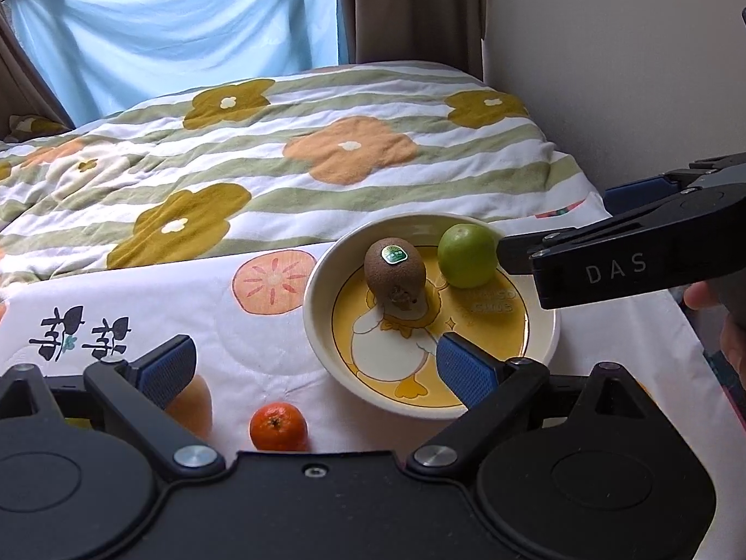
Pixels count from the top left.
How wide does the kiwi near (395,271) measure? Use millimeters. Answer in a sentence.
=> To grasp the kiwi near (395,271), the gripper must open about 50mm.
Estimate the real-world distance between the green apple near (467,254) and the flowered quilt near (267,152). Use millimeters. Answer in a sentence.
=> The Euclidean distance from the green apple near (467,254) to the flowered quilt near (267,152) measures 678mm.
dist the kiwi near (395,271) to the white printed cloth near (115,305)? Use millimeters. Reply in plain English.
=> Straight-line distance, the kiwi near (395,271) to the white printed cloth near (115,305): 278mm.
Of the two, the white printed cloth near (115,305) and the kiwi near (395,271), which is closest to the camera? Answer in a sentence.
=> The nearer to the camera, of the white printed cloth near (115,305) and the kiwi near (395,271), is the kiwi.
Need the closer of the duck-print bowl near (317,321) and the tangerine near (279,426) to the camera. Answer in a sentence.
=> Of the duck-print bowl near (317,321) and the tangerine near (279,426), the lower depth value goes to the tangerine.
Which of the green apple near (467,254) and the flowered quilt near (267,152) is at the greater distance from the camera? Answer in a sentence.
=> Between the green apple near (467,254) and the flowered quilt near (267,152), the greater distance from the camera belongs to the flowered quilt.
